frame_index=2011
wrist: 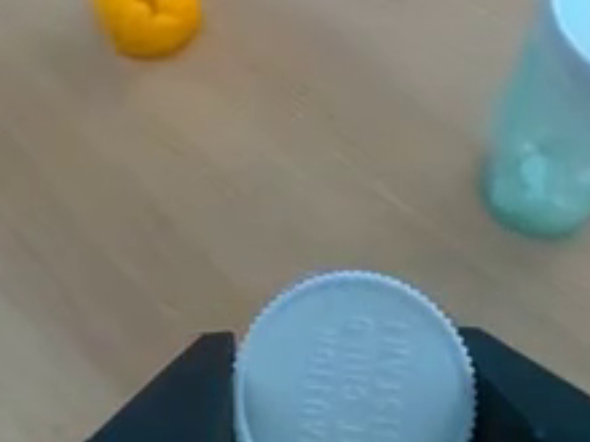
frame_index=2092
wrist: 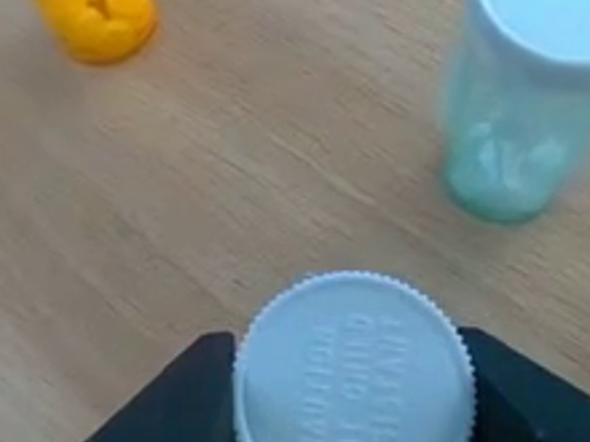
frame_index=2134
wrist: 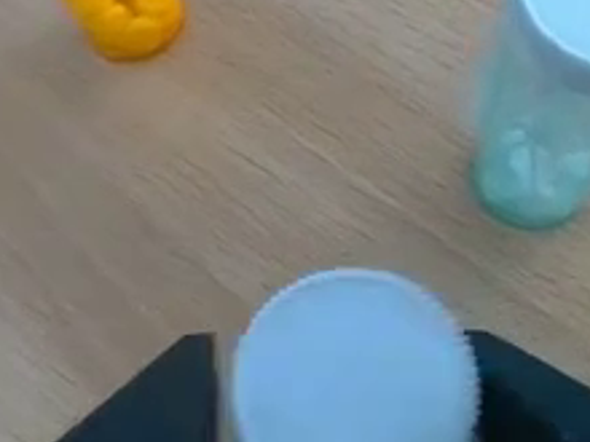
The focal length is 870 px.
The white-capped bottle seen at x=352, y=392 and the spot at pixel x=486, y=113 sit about 7.2 cm from each other.
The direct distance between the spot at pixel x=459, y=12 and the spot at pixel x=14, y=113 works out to 9.3 cm.
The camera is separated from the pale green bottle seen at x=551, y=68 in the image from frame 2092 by 10.6 cm.
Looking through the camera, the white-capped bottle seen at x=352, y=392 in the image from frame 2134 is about 8.8 cm away.
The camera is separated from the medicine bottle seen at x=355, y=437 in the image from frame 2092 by 9.0 cm.
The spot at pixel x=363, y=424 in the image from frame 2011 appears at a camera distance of 9.1 cm.
